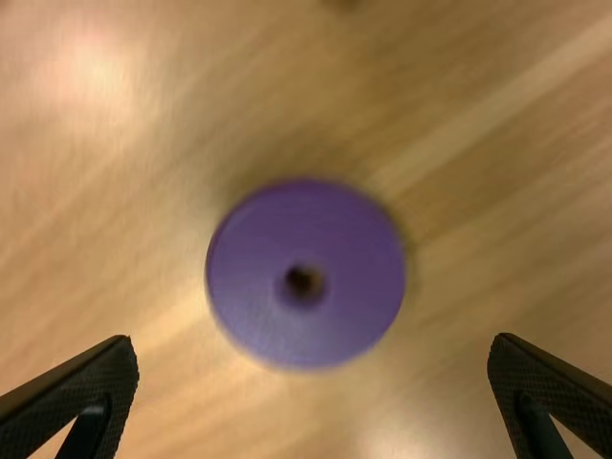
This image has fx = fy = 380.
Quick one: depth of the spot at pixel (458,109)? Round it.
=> Approximately 14 cm.
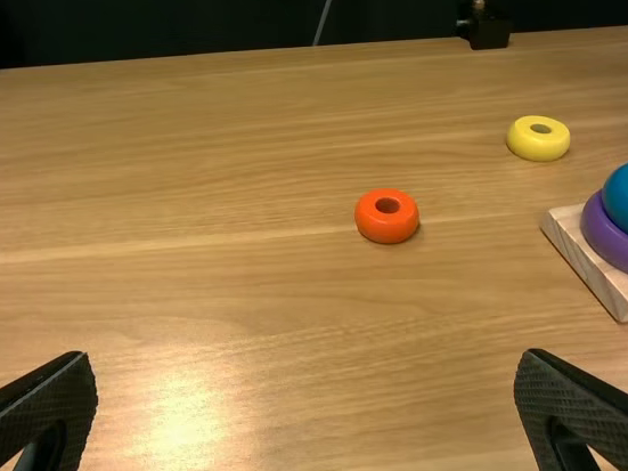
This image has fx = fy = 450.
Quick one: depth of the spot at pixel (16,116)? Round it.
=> Approximately 45 cm.
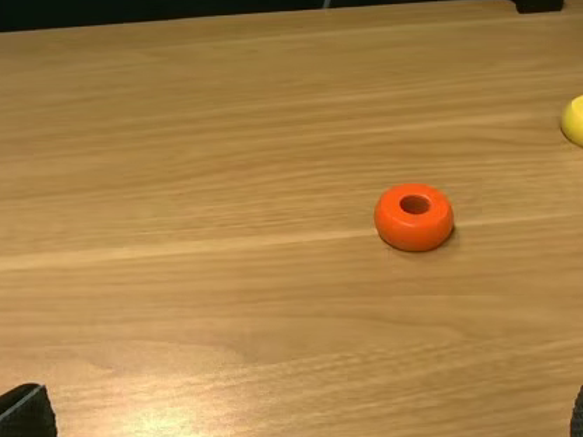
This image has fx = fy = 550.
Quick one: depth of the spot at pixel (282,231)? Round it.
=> Approximately 32 cm.
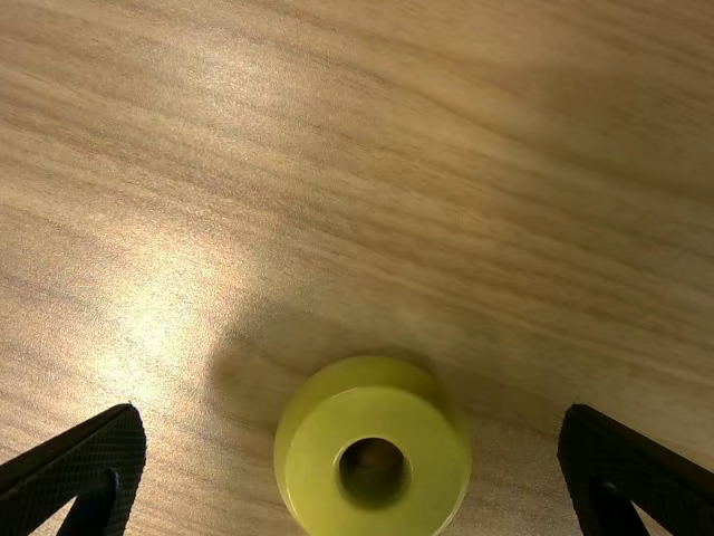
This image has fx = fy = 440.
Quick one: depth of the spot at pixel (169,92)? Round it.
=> Approximately 11 cm.
